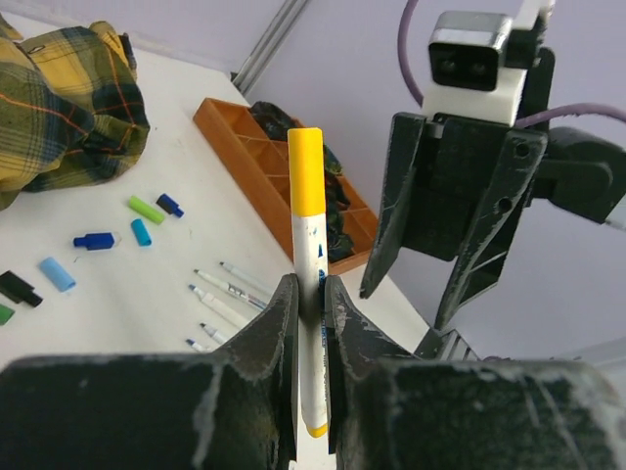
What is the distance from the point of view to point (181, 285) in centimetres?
40.6

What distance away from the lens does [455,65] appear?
0.755 ft

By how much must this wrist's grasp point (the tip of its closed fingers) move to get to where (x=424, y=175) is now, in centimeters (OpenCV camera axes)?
(7.7, -6.0, 11.9)

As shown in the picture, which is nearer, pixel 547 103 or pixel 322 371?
pixel 322 371

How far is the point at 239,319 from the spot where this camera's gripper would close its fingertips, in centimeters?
29.4

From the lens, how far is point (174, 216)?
465 millimetres

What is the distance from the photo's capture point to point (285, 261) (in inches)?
21.71

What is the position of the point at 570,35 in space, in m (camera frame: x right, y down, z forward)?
(0.398, -0.313, 0.596)

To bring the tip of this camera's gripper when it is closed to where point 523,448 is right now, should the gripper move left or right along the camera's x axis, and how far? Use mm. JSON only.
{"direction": "right", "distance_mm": 19}

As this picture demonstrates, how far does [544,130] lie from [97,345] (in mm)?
394

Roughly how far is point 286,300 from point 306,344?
0.04 metres

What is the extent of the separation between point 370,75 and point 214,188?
16.28 inches

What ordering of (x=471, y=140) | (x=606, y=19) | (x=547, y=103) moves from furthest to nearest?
(x=606, y=19), (x=547, y=103), (x=471, y=140)

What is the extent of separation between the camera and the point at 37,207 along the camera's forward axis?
354 millimetres

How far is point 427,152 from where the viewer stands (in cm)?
26.6

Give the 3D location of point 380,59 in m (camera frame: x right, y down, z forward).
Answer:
(0.122, -0.343, 0.746)

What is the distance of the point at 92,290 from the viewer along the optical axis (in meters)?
0.34

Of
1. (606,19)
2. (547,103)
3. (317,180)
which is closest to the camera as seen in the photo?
(317,180)

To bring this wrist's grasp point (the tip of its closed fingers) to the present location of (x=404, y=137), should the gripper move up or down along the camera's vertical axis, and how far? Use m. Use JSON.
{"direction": "up", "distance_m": 0.082}

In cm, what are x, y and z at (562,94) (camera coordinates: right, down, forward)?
(39.7, -22.7, 61.3)

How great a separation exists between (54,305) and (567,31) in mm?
774

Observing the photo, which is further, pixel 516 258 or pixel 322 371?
pixel 516 258

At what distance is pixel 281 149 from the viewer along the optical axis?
687mm

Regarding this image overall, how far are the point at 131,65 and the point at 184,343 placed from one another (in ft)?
1.13

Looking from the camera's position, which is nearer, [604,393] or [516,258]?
[604,393]

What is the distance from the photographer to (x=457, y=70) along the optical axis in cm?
23.2

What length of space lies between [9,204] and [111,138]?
0.15 meters
